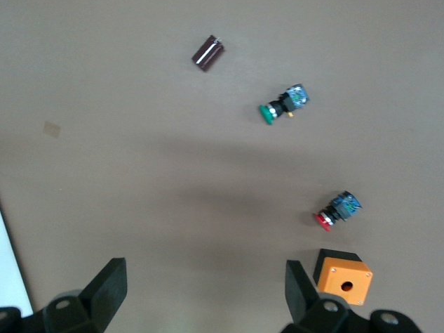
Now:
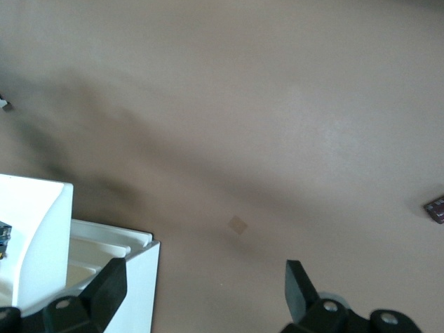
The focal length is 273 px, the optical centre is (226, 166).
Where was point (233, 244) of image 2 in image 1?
[55, 149]
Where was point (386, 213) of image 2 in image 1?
[167, 76]
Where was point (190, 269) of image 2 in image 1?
[27, 185]
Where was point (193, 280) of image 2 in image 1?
[35, 194]
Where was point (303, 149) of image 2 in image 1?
[79, 37]
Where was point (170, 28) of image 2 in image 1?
out of view
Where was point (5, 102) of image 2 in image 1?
out of view
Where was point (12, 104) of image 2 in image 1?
out of view
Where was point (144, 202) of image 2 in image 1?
out of view
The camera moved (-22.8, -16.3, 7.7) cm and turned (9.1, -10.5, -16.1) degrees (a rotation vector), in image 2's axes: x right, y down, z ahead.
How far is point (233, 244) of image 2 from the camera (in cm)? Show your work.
Same point in image 1: (55, 149)
Lens distortion: small
Without the rotation = (55, 149) rotated by (-9.1, 10.5, 16.1) degrees = (123, 156)
Shift in x = 123 - 233 = -110 px
Pixels from centre = 123 - 226 = -103 px
Depth = (focal length * move right - pixels from centre * move ahead) / shift = (273 * (-22.8) - (-103) * 7.7) / (-110) = (-6224.4 - (-793.1)) / (-110) = -5431.3 / (-110) = 49.4 cm
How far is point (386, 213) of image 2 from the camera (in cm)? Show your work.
Same point in image 1: (167, 76)
Lens distortion: small
Without the rotation = (167, 76) rotated by (-9.1, 10.5, 16.1) degrees = (238, 117)
Shift in x = 238 - 386 = -148 px
Pixels from centre = 238 - 226 = 12 px
Depth = (focal length * move right - pixels from centre * move ahead) / shift = (273 * (-22.8) - 12 * 7.7) / (-148) = (-6224.4 - 92.4) / (-148) = -6316.8 / (-148) = 42.7 cm
